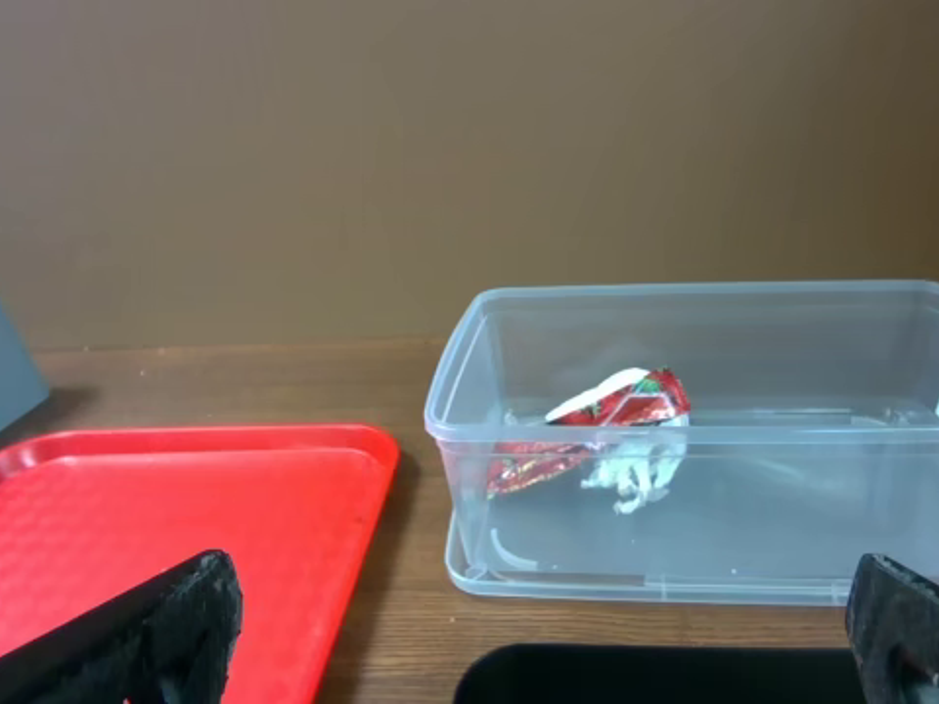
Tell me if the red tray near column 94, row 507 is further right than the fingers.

nope

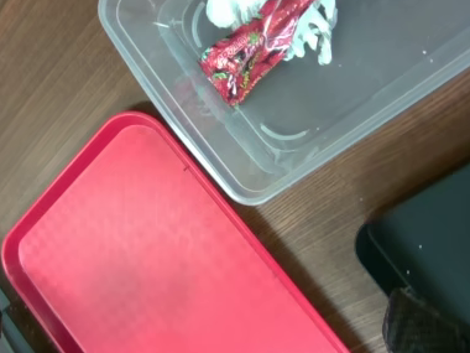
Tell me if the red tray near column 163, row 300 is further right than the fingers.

nope

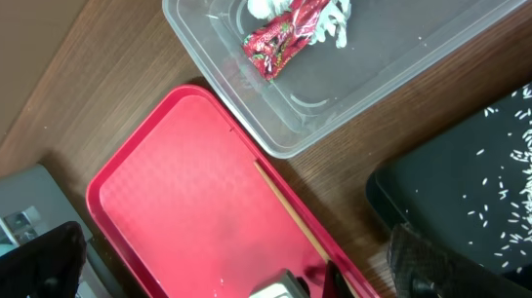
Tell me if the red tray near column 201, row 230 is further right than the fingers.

nope

